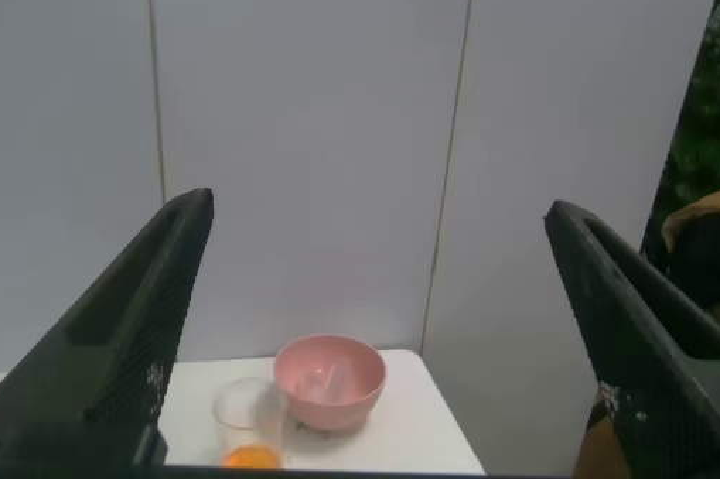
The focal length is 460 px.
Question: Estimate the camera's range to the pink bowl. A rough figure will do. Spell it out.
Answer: six hundred fifty-nine millimetres

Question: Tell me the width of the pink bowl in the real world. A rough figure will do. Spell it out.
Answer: one hundred forty millimetres

